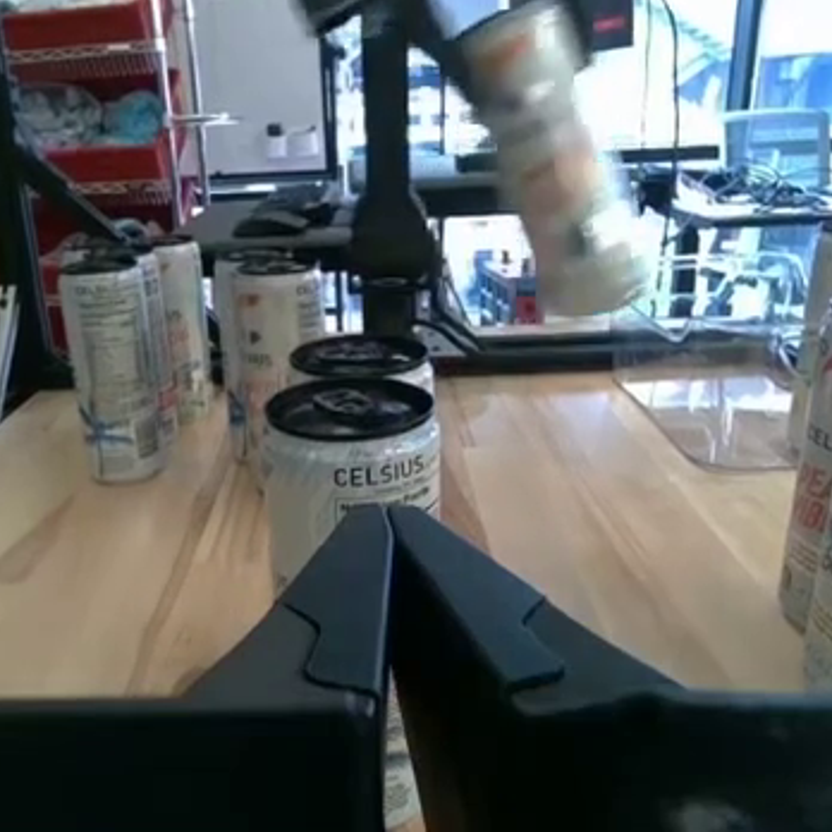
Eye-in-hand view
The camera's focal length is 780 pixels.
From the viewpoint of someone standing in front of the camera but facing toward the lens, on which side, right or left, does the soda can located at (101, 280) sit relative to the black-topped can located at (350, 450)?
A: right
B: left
A: right
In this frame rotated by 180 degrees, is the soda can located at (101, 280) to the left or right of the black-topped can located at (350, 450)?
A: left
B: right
B: right
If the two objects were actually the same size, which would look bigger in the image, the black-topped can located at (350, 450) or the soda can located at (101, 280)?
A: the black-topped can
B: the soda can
A: the black-topped can
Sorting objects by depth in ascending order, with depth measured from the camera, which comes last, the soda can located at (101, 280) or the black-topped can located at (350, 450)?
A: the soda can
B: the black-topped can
A: the soda can
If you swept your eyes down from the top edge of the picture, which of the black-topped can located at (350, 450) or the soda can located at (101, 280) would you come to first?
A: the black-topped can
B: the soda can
B: the soda can
